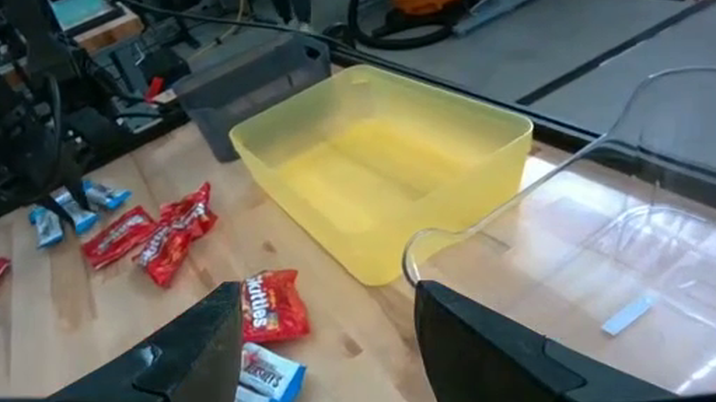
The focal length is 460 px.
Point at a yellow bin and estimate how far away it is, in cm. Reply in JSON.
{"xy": [386, 158], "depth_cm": 46.4}
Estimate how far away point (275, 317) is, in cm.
33.3
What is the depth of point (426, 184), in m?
0.420
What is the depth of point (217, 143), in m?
0.531
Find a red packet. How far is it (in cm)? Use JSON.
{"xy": [129, 230], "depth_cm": 47.2}
